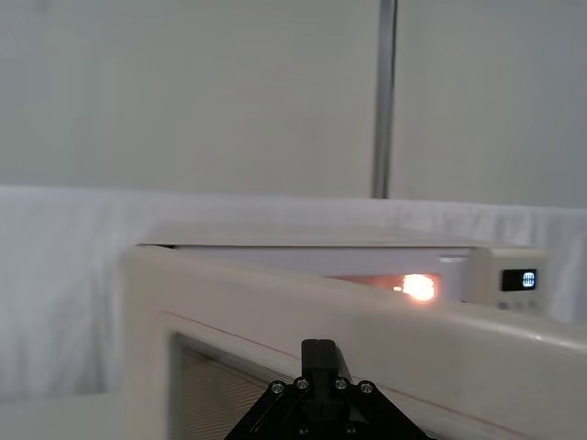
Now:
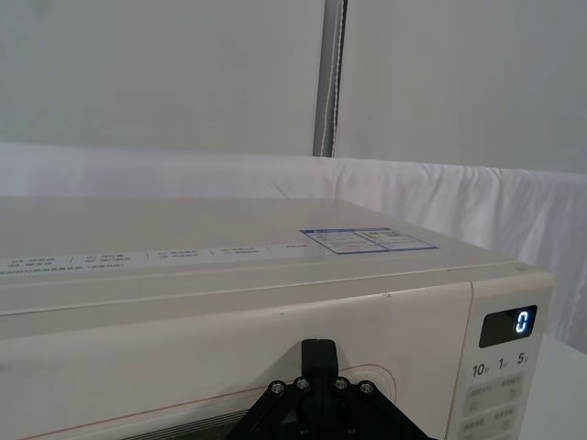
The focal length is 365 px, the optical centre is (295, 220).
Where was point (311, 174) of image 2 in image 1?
[376, 211]
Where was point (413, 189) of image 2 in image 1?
[457, 222]
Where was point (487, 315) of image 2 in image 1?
[501, 270]
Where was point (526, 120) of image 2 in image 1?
[556, 166]
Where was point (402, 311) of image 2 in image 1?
[449, 260]
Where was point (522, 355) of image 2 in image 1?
[532, 301]
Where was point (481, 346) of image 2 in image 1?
[501, 290]
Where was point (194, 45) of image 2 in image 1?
[284, 124]
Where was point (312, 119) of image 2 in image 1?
[370, 173]
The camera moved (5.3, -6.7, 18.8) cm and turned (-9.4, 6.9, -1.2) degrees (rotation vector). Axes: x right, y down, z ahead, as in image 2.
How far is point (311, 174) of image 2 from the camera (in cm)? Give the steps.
In image 1: (376, 211)
Lens distortion: small
Without the rotation = (376, 211) rotated by (9.4, -6.9, 1.2) degrees = (333, 152)
Disparity in x = 333 - 311 = 22 px
Pixels from centre = 333 - 295 = 38 px
Depth = (focal length * move right - pixels from centre * move ahead) / disparity = (365 * 5.3 - 38 * 18.8) / 22 = (1934.5 - 714.4) / 22 = 1220.1 / 22 = 55.5 cm
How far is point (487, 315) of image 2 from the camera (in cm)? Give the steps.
In image 1: (501, 270)
Lens distortion: small
Without the rotation = (501, 270) rotated by (9.4, -6.9, 1.2) degrees = (444, 212)
Disparity in y = 212 - 315 = -103 px
Pixels from centre = 212 - 220 = -8 px
Depth = (focal length * move down - pixels from centre * move ahead) / disparity = (365 * (-6.7) - (-8) * 18.8) / (-103) = (-2445.5 - (-150.4)) / (-103) = -2295.1 / (-103) = 22.3 cm
